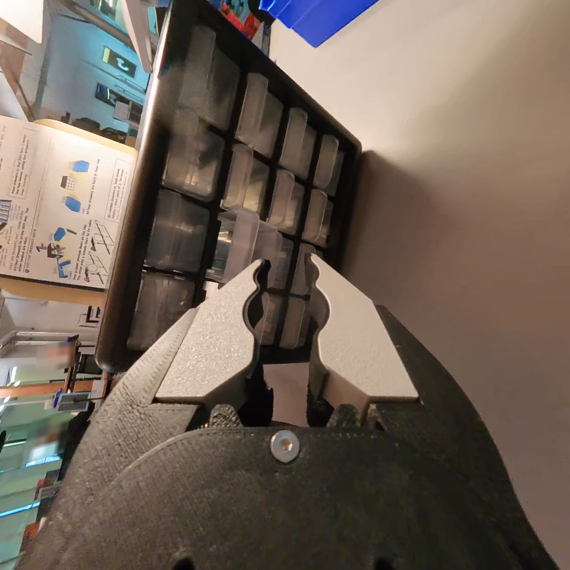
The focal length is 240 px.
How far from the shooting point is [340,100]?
33.7cm

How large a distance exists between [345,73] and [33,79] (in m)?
7.372

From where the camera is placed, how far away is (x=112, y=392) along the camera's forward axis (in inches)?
2.56

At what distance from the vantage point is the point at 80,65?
450.9 centimetres

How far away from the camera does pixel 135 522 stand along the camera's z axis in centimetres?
4.1

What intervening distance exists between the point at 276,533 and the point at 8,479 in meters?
7.775

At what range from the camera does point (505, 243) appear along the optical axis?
0.173 meters

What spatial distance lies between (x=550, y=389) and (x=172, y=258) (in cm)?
26.3

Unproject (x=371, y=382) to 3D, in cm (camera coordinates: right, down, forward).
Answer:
(2.4, 2.7, 6.7)

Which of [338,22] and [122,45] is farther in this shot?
[122,45]

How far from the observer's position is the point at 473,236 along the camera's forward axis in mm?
189

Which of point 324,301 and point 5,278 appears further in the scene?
point 5,278

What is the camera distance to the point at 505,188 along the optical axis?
178mm

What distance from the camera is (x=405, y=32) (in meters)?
0.270

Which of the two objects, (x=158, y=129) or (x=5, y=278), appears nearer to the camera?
(x=158, y=129)

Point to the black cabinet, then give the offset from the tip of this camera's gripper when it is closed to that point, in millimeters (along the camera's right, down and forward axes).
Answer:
(148, 172), offset (-91, -58, 6)

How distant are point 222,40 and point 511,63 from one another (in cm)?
22.5

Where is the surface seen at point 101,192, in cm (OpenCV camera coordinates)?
(-37.0, -18.6, 48.2)
